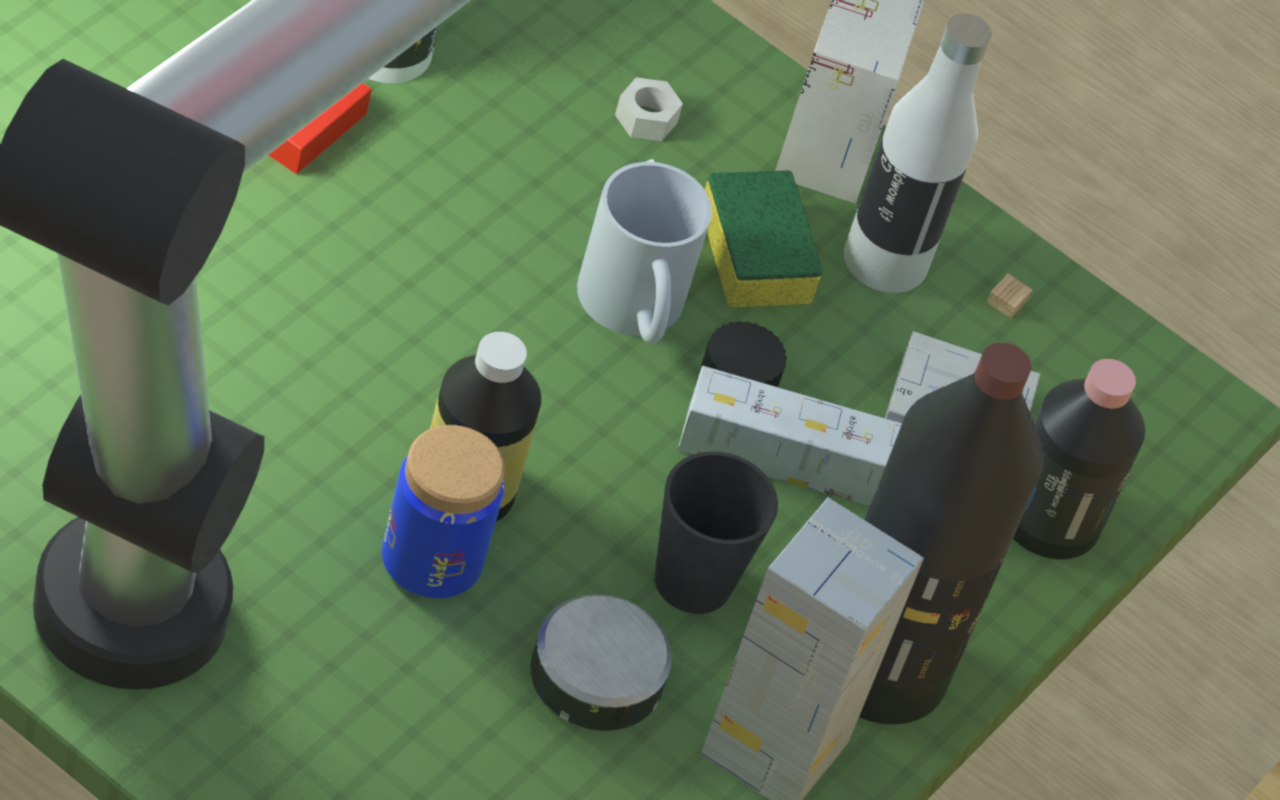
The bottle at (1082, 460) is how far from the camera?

It's roughly 2.65 m from the lens.

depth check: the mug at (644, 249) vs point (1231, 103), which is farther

That's point (1231, 103).

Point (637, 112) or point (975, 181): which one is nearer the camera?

Point (637, 112).

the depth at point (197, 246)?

I'd estimate 2.10 m.

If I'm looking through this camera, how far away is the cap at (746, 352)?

Its depth is about 2.75 m.

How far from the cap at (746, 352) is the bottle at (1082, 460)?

It comes to 0.25 m.

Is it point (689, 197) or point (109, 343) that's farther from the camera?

Point (689, 197) is further.

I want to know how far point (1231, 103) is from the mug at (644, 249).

approx 1.61 m

